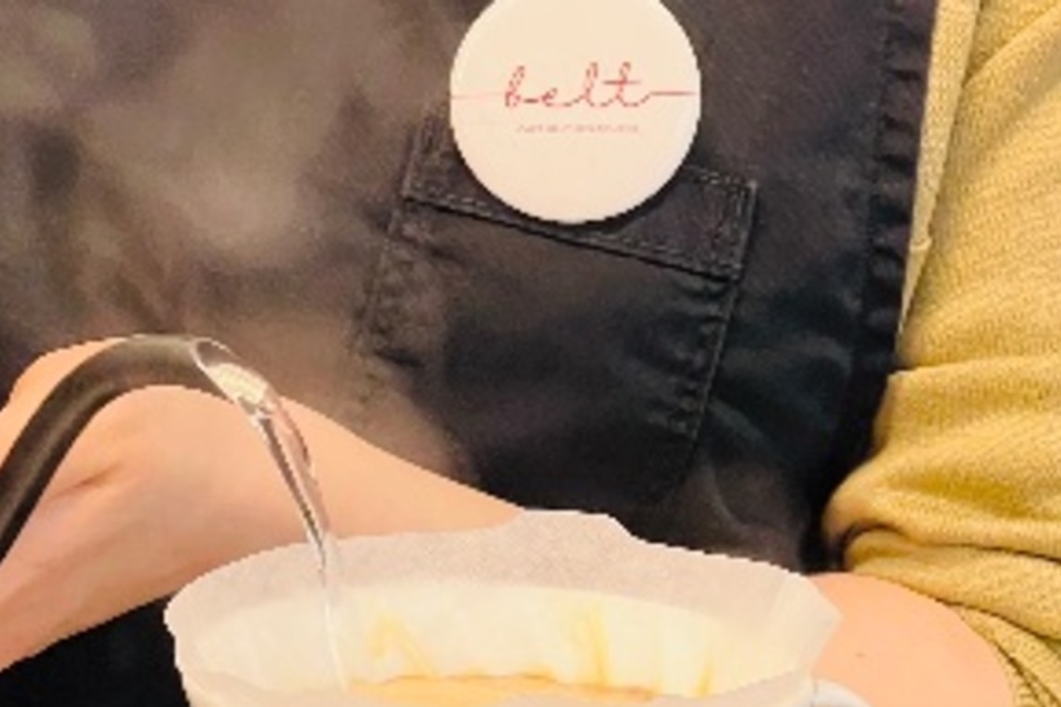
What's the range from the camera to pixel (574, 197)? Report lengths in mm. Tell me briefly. About 854 mm from the camera.
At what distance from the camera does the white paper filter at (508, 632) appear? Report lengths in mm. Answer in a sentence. I'd say 709 mm.
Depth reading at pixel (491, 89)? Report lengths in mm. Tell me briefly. Somewhere near 852 mm.
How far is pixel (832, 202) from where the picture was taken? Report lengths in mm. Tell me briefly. Roughly 865 mm from the viewpoint.
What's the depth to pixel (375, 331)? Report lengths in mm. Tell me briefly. Estimated at 865 mm.
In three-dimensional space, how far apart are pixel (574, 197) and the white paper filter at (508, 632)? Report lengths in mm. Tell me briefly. Close to 174 mm.
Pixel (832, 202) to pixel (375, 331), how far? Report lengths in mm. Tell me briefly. Around 111 mm, point to point.
